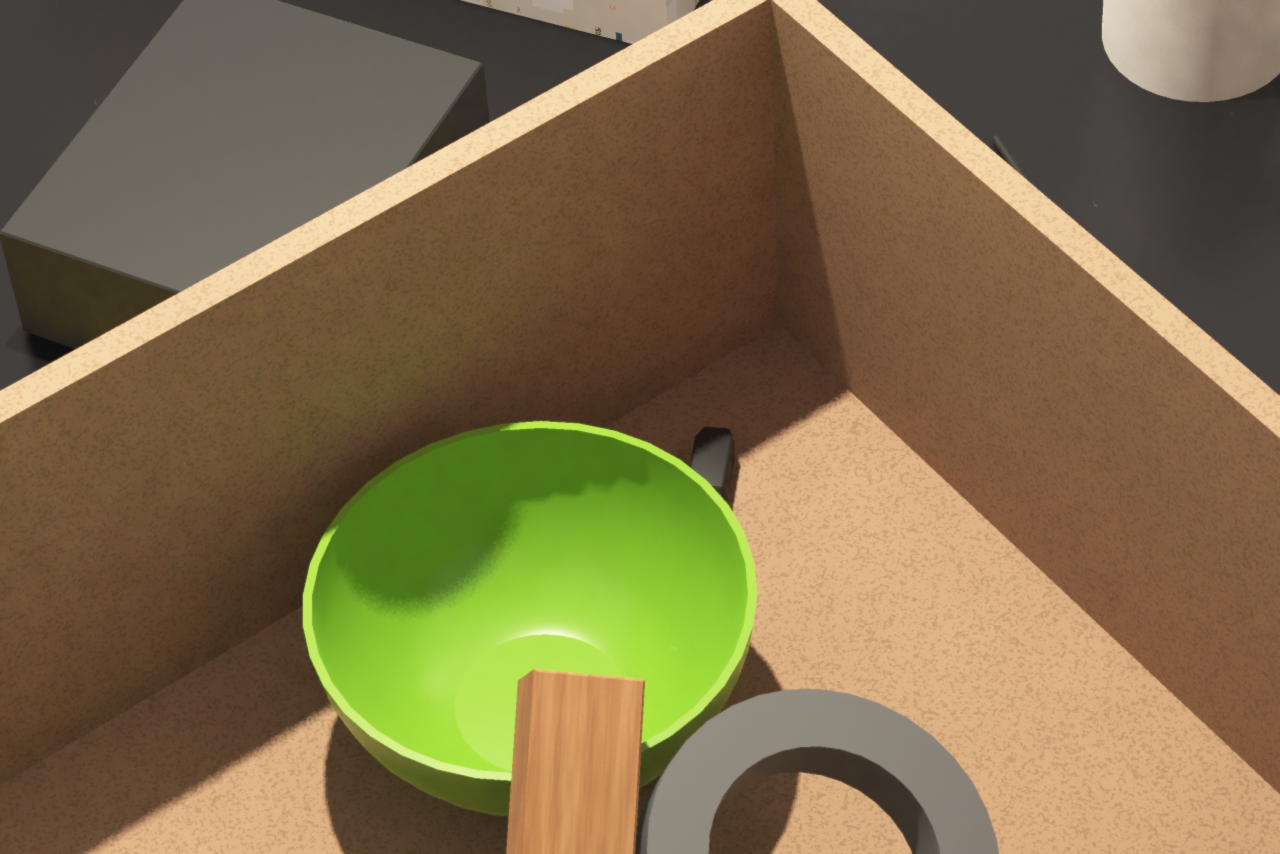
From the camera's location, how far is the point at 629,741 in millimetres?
1185

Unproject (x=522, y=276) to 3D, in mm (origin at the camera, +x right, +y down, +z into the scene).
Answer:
(-41, -52, 1302)

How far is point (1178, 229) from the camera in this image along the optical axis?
1445 mm

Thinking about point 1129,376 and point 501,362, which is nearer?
point 1129,376

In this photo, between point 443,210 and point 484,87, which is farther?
point 484,87

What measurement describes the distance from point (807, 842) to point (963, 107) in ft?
1.174

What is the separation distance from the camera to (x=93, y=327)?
1412 millimetres

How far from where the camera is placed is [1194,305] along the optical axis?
1.419 m

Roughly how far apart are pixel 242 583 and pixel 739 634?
7.04 inches

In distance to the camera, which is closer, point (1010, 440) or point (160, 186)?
point (1010, 440)

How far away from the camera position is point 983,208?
4.065 ft

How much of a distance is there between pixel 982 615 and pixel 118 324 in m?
0.341

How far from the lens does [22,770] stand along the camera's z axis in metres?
1.299

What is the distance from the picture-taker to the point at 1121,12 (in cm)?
148.0

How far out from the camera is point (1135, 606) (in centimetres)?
128.9

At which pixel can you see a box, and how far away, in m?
[224, 155], 1.415 m

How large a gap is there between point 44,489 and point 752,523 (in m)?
0.273

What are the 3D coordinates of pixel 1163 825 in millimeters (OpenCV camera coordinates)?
(176, 134, 1263)
